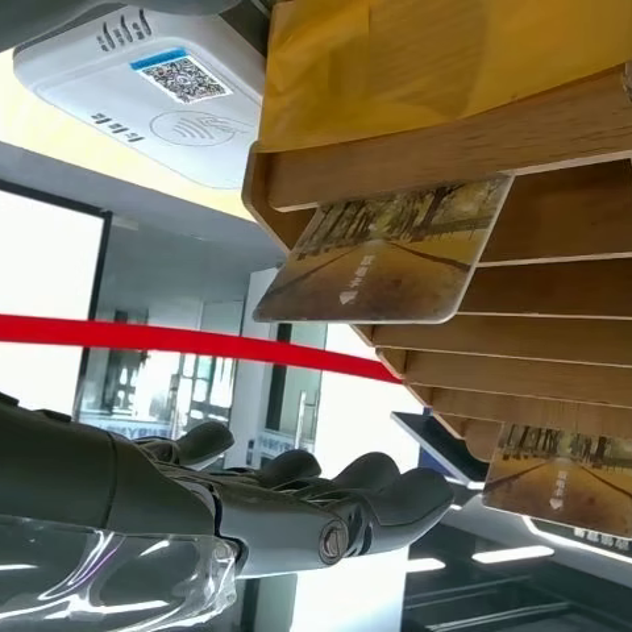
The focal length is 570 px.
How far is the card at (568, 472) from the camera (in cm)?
19.8
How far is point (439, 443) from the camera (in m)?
1.383
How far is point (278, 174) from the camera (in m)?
0.160
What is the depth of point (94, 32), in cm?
16.9
